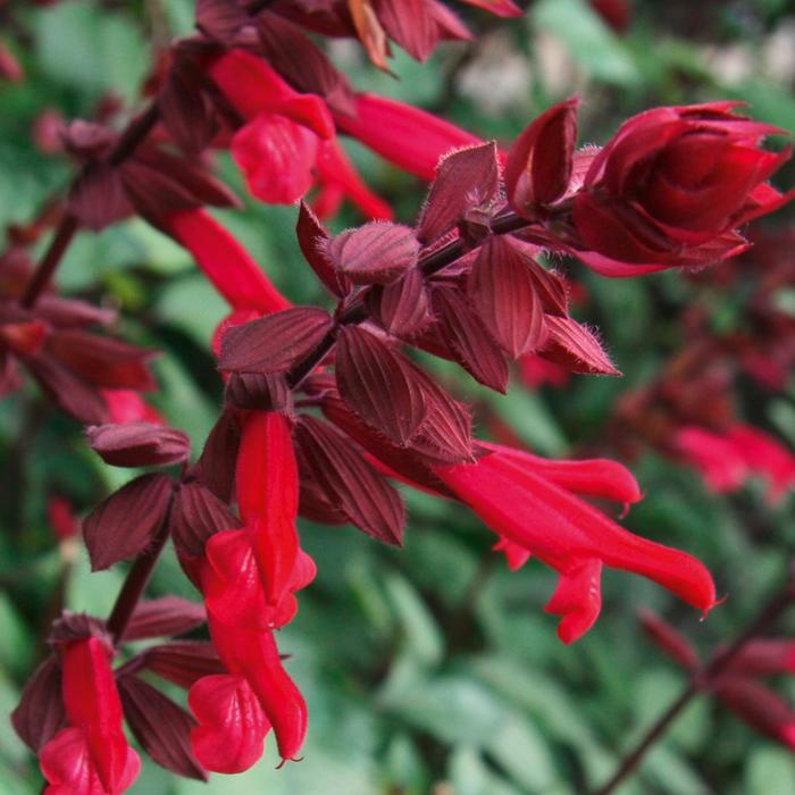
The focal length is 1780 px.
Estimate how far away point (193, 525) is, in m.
0.199
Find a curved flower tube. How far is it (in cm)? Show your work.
Position in the image: (568, 534)
Edges: (434, 468), (704, 611)
Apparent span = √((704 - 434)² + (611 - 468)²) = 306 px
True span ≈ 3.5 cm
Distance from the camera = focal length × true span / apparent span = 1780 × 3.5 / 306 = 20.4 cm
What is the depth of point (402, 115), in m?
0.245
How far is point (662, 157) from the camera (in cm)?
17.2
